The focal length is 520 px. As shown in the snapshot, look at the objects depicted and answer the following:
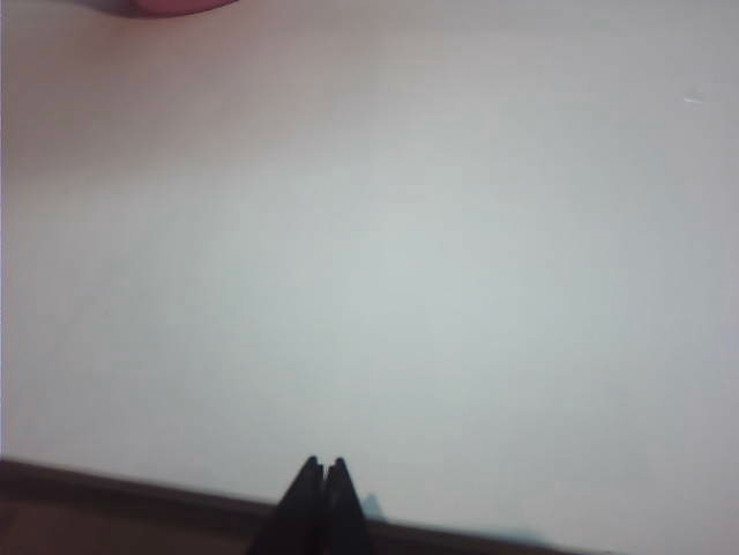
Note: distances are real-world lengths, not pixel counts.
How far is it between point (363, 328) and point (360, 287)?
1.6cm

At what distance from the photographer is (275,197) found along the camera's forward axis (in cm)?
20.9

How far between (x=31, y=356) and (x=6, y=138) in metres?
0.13

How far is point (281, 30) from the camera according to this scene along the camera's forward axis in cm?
27.4

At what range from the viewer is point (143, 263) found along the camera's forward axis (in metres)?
0.20

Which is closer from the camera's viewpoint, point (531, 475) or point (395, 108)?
point (531, 475)

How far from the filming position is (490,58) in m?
0.24

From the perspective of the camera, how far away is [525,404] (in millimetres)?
153

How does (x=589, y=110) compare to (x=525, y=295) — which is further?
(x=589, y=110)

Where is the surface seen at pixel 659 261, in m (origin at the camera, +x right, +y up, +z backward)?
(0.094, 0.005, -0.174)

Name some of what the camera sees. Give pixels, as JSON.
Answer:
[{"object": "watering can", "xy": [162, 6]}]

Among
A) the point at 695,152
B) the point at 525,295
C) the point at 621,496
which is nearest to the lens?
the point at 621,496

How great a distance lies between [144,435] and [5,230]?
0.389 feet

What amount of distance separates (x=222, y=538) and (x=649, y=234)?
0.16m

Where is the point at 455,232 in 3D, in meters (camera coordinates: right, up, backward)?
(0.029, 0.016, -0.190)

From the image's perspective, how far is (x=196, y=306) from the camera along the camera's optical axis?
0.18 m

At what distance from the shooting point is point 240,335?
6.93 inches

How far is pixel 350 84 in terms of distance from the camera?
243 mm
